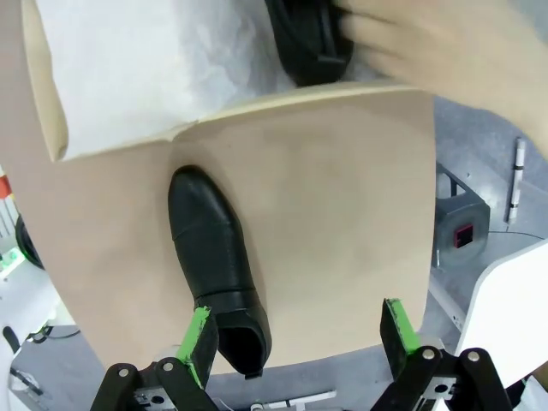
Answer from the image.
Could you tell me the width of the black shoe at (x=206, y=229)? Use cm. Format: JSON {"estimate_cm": 7.7}
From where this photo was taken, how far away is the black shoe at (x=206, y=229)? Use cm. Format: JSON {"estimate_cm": 33.1}
